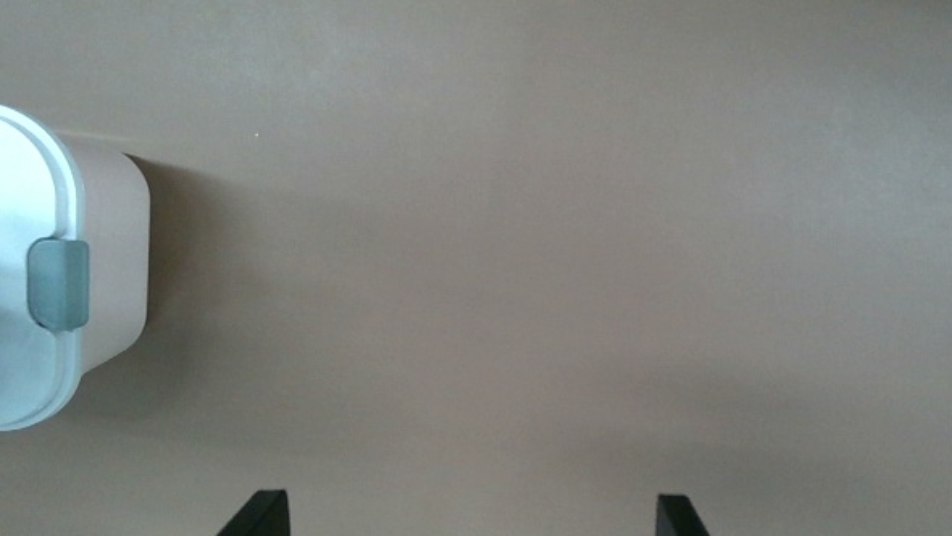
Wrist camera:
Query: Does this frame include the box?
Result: yes
